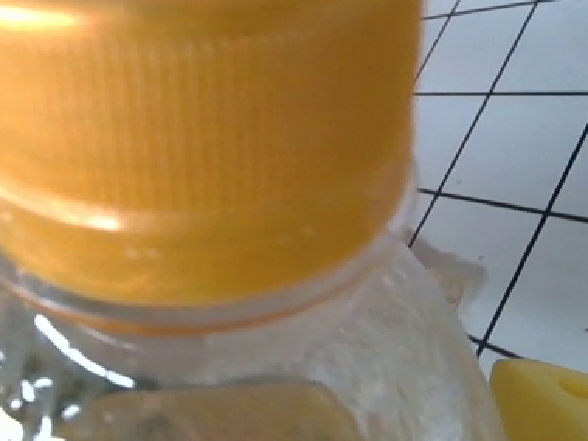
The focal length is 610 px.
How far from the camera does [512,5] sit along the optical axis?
569mm

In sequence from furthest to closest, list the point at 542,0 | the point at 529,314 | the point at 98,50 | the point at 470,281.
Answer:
the point at 542,0 → the point at 470,281 → the point at 529,314 → the point at 98,50

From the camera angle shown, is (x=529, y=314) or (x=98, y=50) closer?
(x=98, y=50)

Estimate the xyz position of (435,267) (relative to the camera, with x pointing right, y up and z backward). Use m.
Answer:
(0.106, -0.035, -0.481)

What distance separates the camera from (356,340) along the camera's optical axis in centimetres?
7.5

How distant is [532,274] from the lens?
0.421 m

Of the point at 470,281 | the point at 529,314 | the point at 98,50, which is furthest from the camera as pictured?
the point at 470,281

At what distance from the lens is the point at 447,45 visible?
1.993 feet

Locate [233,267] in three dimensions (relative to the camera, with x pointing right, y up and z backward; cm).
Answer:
(-0.6, -0.5, -6.2)

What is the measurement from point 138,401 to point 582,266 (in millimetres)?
389

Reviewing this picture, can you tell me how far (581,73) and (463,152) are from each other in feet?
0.344

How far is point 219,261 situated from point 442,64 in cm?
57.8

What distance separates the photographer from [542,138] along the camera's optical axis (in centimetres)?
47.0

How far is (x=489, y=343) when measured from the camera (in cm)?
41.8

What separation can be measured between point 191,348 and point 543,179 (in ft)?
1.413

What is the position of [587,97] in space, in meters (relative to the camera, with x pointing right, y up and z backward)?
(0.213, 0.091, -0.460)

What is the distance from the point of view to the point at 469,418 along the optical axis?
0.082 metres

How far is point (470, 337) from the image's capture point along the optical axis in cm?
42.9

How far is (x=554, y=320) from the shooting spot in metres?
0.395

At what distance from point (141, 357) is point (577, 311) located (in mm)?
376

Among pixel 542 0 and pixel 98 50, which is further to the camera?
pixel 542 0

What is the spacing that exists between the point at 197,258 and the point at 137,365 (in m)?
0.013
